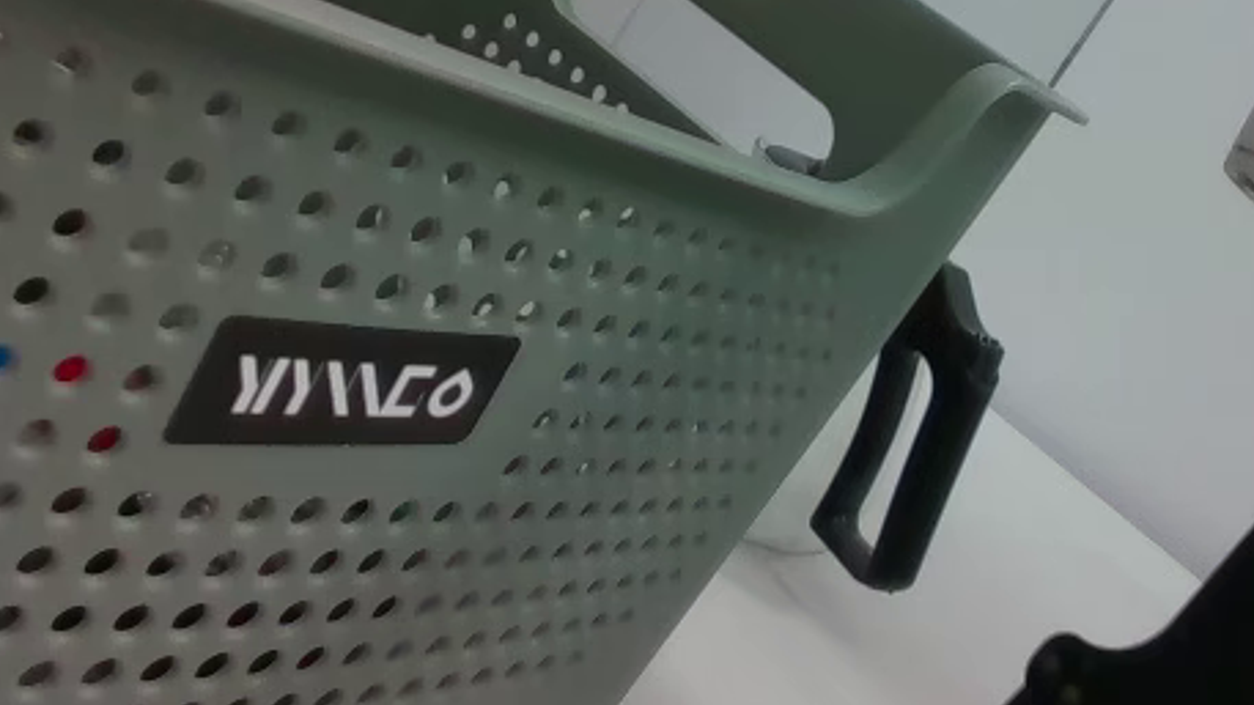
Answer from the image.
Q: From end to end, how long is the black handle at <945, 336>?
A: 10.1 cm.
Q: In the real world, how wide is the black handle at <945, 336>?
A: 3.9 cm.
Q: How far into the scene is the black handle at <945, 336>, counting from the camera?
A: 54.3 cm.
